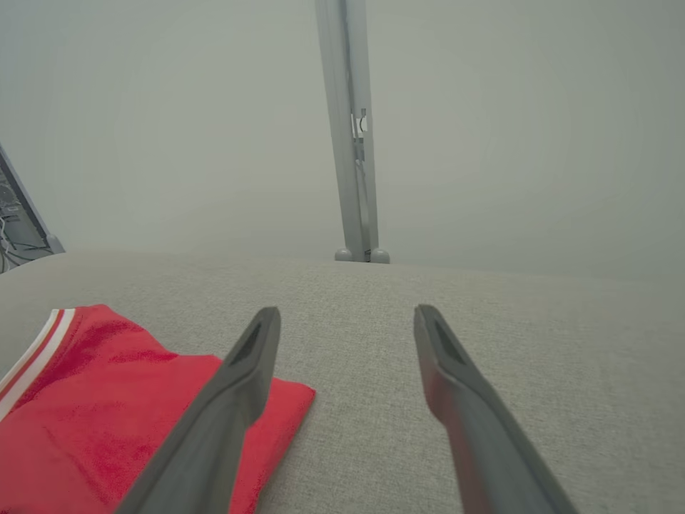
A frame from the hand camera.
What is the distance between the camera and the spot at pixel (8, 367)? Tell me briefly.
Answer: I'd say 31.2 centimetres.
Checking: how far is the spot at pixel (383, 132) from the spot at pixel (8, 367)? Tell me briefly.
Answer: It's about 59.0 centimetres.
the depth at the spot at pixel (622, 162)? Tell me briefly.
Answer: The spot at pixel (622, 162) sits about 52.3 centimetres away.
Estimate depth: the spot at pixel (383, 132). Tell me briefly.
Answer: 62.7 centimetres or so.
